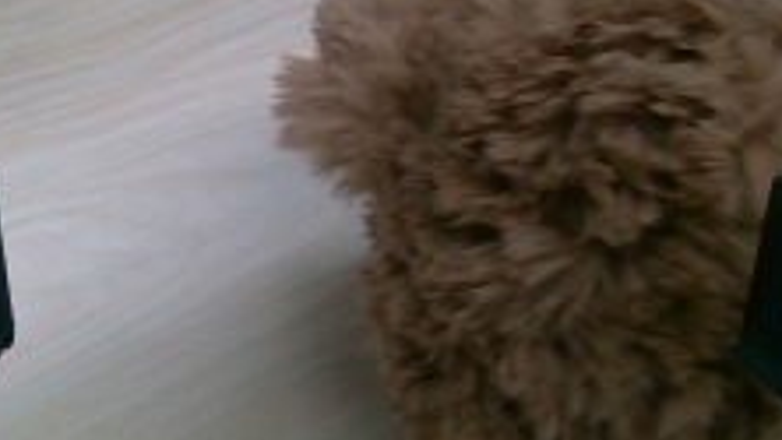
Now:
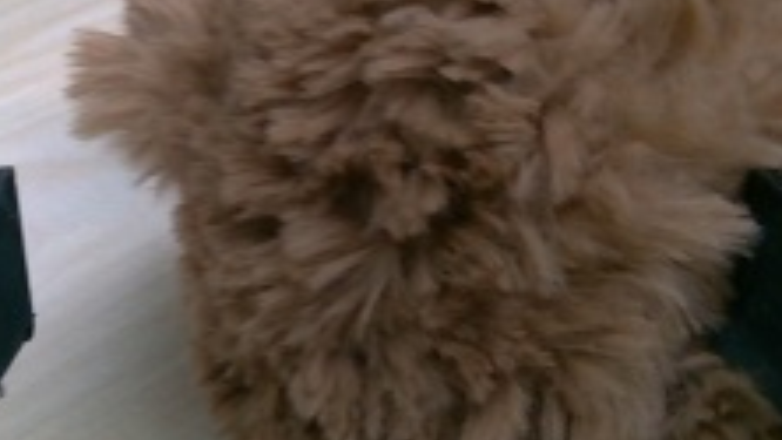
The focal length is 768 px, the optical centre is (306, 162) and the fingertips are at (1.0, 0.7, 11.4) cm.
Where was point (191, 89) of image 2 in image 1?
[392, 112]
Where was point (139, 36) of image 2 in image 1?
[341, 64]
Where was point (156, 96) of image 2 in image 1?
[362, 117]
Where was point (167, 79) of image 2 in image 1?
[372, 102]
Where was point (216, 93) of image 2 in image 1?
[419, 116]
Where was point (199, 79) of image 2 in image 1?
[399, 103]
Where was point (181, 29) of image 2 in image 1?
[383, 60]
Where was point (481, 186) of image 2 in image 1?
[691, 204]
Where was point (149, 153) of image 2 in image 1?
[347, 166]
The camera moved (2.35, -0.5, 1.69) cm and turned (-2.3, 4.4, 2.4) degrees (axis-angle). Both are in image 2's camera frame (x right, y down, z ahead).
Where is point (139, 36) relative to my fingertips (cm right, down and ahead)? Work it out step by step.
In image 1: (341, 64)
Lens distortion: small
Corrected for the turn = (341, 64) rotated by (2.3, -4.4, -2.4) degrees = (277, 32)
Parallax in x = 277 - 139 = 138 px
Pixels from centre = 277 - 306 = -29 px
Depth = (focal length * move right - pixels from centre * move ahead) / parallax = (768 * 2.35 - (-29) * 1.69) / 138 = (1804.8 - (-49.01)) / 138 = 1853.81 / 138 = 13.4 cm
Right of the camera = (x - centre x) * depth / focal length = (139 - 306) * 13.4 / 768 = -2.9 cm
Down from the camera = (y - centre y) * depth / focal length = (36 - 162) * 13.4 / 768 = -2.2 cm
From the fingertips = (right, down, depth) - fingertips = (-2.9, -2.2, 13.4) - (1.0, 0.7, 11.4) = (-3.9, -2.9, 2.0) cm
Would closing now pinch that exact spot? no
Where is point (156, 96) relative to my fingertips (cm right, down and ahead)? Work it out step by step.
In image 1: (362, 117)
Lens distortion: small
Corrected for the turn = (362, 117) rotated by (2.3, -4.4, -2.4) degrees = (300, 85)
Parallax in x = 300 - 156 = 144 px
Pixels from centre = 300 - 306 = -6 px
Depth = (focal length * move right - pixels from centre * move ahead) / parallax = (768 * 2.35 - (-6) * 1.69) / 144 = (1804.8 - (-10.14)) / 144 = 1814.94 / 144 = 12.6 cm
Right of the camera = (x - centre x) * depth / focal length = (156 - 306) * 12.6 / 768 = -2.5 cm
Down from the camera = (y - centre y) * depth / focal length = (96 - 162) * 12.6 / 768 = -1.1 cm
From the fingertips = (right, down, depth) - fingertips = (-2.5, -1.1, 12.6) - (1.0, 0.7, 11.4) = (-3.5, -1.8, 1.2) cm
Would closing now pinch that exact spot? no
